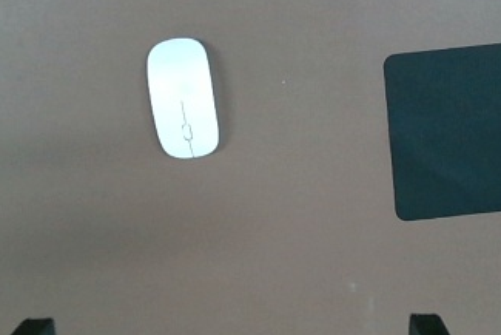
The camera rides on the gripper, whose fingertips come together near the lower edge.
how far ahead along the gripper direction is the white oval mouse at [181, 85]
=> 401 millimeters
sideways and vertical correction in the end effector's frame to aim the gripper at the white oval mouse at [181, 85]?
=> 76 millimeters to the left, 41 millimeters up
